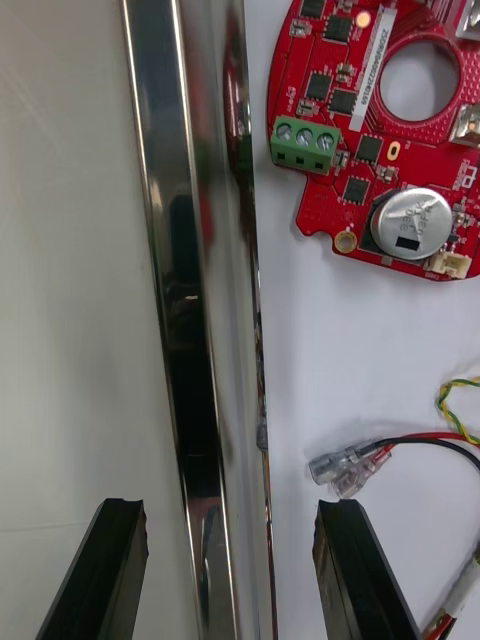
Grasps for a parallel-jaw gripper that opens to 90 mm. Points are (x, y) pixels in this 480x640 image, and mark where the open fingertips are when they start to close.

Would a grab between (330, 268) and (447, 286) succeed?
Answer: No

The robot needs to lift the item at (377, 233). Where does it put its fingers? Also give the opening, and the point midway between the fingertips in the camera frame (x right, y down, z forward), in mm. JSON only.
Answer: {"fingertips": [[384, 294], [420, 141]], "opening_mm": 40, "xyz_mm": [46, -26, 105]}

